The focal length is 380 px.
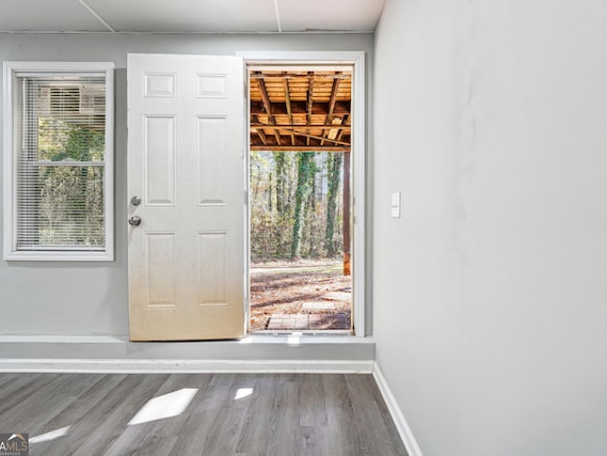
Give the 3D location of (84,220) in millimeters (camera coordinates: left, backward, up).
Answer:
(1622, -2776, 56)

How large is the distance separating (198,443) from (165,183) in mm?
1643

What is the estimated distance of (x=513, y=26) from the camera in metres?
0.88

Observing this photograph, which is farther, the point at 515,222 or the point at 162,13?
the point at 162,13

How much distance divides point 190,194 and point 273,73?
58.6 inches

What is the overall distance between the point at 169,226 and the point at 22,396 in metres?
1.32

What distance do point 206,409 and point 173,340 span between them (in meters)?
0.67

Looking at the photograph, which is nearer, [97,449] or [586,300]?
[586,300]

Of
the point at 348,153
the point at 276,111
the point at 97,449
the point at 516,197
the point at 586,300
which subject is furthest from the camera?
the point at 348,153

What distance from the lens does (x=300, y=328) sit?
3.62 metres

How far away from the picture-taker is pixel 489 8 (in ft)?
3.26

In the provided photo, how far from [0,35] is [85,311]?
2.09 m

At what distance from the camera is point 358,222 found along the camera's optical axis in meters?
2.74

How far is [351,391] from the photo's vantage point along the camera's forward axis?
7.68ft

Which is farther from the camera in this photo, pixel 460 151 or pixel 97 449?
pixel 97 449

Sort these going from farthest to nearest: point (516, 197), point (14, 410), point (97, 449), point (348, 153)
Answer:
point (348, 153)
point (14, 410)
point (97, 449)
point (516, 197)

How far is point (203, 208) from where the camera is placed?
263 cm

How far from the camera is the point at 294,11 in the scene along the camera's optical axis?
2.41 meters

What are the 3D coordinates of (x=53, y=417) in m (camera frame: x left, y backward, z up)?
(1.35, -2.03, -1.02)

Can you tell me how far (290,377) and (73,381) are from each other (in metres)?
1.44

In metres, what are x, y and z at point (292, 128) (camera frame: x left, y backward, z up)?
(0.16, -5.45, 1.44)

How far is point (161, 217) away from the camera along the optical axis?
2.62 metres

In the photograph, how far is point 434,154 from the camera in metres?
1.41
